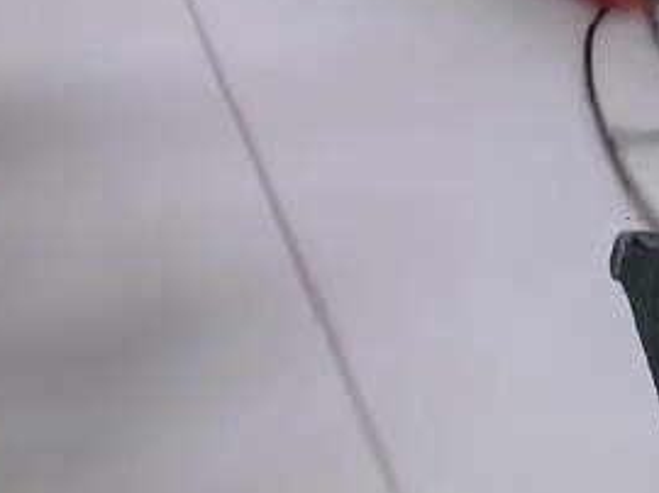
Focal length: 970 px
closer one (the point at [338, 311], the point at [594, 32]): The point at [338, 311]
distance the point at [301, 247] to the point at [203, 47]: 6.7 centimeters
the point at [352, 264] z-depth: 29.6 centimeters
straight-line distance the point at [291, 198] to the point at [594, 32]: 24.4 centimeters
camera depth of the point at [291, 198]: 28.9 centimeters
